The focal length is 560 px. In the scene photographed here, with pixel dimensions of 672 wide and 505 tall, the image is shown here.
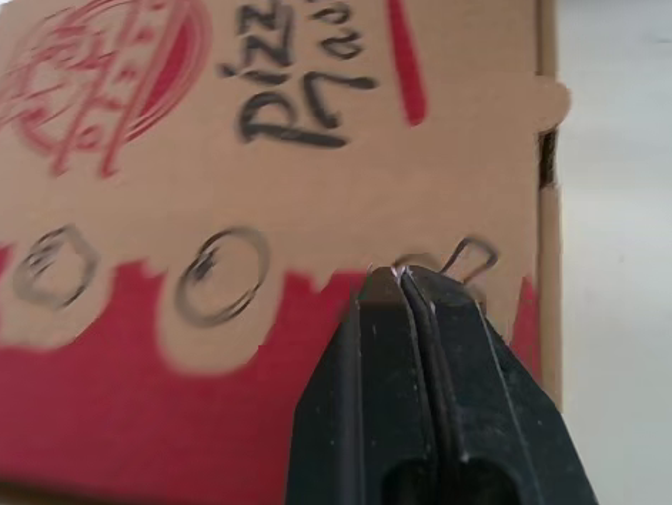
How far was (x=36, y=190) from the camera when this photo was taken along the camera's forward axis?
0.159 m

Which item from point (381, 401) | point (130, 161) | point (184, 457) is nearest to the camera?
point (381, 401)

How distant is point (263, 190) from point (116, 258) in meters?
0.040

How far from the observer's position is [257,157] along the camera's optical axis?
14.1cm

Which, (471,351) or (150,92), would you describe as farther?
(150,92)

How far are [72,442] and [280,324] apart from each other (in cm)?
5.2

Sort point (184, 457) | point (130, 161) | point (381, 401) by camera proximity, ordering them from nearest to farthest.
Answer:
point (381, 401) → point (184, 457) → point (130, 161)

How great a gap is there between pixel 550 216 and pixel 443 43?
5.4 centimetres

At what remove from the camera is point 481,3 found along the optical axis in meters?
0.141

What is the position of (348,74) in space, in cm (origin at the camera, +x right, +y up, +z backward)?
(0.3, 4.6, -14.4)

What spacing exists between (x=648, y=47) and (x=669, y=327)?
0.099 meters

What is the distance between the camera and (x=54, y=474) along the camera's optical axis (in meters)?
0.121

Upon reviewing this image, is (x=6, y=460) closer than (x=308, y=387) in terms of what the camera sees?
No

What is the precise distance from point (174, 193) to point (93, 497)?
7.1 cm

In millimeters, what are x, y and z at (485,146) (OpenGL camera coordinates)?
(33, 23, -123)

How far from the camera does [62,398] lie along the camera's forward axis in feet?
0.421

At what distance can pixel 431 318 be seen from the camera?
0.075 metres

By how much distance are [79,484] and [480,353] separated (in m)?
0.093

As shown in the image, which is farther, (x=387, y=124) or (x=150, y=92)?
(x=150, y=92)

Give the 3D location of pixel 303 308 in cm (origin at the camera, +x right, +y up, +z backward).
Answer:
(-0.7, -1.2, -12.0)

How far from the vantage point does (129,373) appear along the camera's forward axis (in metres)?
0.126

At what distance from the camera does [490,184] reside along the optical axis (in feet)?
0.390

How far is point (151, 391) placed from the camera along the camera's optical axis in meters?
0.123
